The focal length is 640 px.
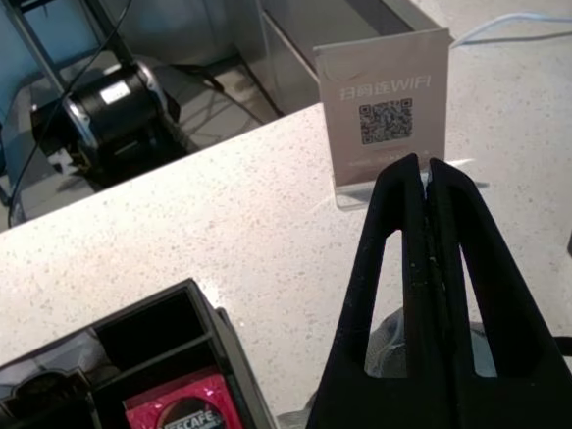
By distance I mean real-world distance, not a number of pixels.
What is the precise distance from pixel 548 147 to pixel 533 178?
4.4 centimetres

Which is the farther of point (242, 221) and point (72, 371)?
point (242, 221)

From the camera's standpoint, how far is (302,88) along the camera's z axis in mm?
1498

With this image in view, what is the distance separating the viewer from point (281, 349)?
0.496 m

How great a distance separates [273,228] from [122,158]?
101.4 cm

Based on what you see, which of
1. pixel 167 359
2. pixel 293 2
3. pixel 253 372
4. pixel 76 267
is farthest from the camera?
pixel 293 2

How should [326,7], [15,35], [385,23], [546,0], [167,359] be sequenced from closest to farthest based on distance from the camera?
1. [167,359]
2. [546,0]
3. [385,23]
4. [326,7]
5. [15,35]

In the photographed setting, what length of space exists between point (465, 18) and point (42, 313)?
1.741ft

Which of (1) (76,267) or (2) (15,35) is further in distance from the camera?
(2) (15,35)

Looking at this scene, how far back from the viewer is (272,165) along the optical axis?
0.619m

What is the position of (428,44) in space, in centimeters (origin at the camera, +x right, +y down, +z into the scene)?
(10.7, -12.6, 46.5)

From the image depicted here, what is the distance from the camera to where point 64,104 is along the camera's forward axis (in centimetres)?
138.3

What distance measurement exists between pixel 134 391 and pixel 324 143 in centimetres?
30.8

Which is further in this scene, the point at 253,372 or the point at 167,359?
the point at 253,372

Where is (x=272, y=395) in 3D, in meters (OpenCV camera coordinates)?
(-0.008, 0.133, 0.475)

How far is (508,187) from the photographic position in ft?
1.804

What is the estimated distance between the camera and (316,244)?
1.808 feet

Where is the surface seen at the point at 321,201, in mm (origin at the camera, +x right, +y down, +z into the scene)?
(34, -12, 580)

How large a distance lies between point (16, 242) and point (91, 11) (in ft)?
3.247

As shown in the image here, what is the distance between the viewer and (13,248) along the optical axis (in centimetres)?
60.6

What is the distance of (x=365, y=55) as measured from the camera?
0.472 metres

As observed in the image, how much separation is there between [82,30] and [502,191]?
1314mm

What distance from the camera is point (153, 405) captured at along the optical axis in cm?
41.5
